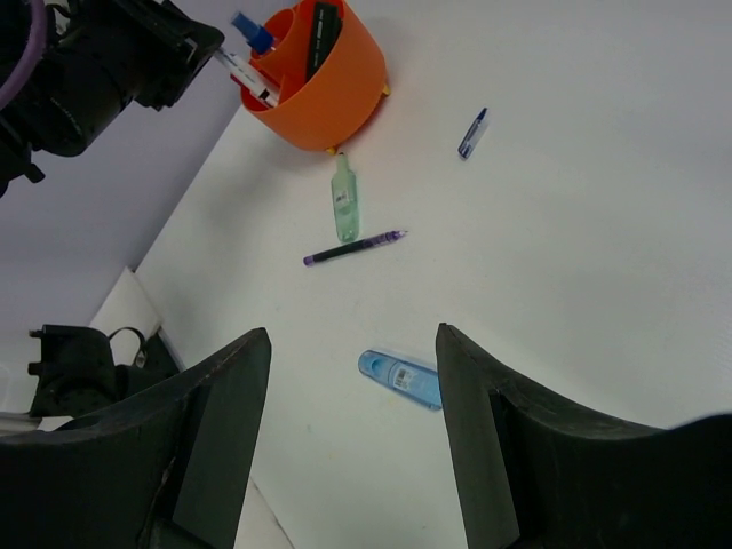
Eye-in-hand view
### Looking from the gripper camera, is the blue pen located at x=478, y=126 or the white pen located at x=243, y=71 the one closer to the fingertips?
blue pen

### Hey, quick one: is the blue-capped bottle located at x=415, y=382 or the orange cup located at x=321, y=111 farther from the gripper's fingertips?
orange cup

